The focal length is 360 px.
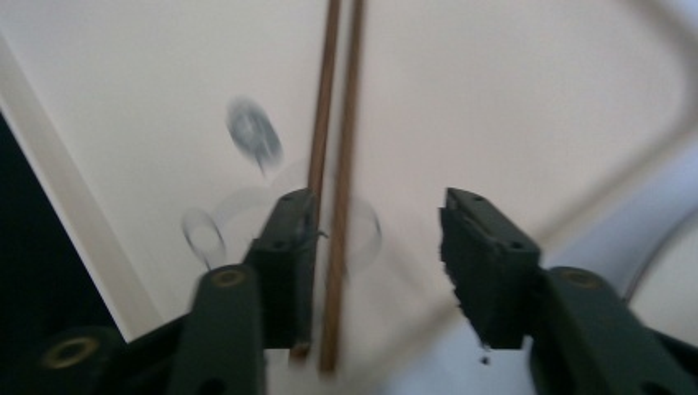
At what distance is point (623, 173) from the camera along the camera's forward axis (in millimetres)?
154

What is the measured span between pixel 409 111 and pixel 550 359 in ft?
0.397

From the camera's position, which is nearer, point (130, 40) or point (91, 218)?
point (91, 218)

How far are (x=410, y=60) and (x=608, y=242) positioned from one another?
0.386ft

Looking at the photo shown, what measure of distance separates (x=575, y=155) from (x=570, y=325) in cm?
12.4

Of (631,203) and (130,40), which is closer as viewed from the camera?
(631,203)

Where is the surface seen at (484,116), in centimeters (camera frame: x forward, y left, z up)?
(16.2, -6.2, 3.7)

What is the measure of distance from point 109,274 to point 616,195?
0.216 m

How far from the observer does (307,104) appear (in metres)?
0.166

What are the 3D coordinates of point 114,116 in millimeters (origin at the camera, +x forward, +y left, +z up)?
(168, 111, 38)

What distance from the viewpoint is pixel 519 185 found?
15.5 centimetres

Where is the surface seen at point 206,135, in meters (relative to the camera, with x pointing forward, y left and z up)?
(0.164, 0.065, 0.028)

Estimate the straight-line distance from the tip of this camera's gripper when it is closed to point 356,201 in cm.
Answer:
4.5

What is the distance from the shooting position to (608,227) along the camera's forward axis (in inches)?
5.96

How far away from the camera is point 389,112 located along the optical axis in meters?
0.164

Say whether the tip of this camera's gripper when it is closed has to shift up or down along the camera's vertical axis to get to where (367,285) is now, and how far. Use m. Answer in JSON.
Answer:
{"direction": "down", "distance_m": 0.030}

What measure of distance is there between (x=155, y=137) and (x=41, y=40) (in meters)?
0.082

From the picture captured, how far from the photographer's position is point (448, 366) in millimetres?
145

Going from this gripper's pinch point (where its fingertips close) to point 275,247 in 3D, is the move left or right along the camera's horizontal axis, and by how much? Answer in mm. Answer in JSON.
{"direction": "left", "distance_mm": 24}

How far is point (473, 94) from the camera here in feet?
0.537

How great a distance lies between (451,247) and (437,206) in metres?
0.063

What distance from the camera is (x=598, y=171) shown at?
0.509 feet

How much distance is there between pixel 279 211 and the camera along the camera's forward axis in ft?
0.291

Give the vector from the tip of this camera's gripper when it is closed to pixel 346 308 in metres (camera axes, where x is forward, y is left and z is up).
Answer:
(0.036, 0.010, -0.040)
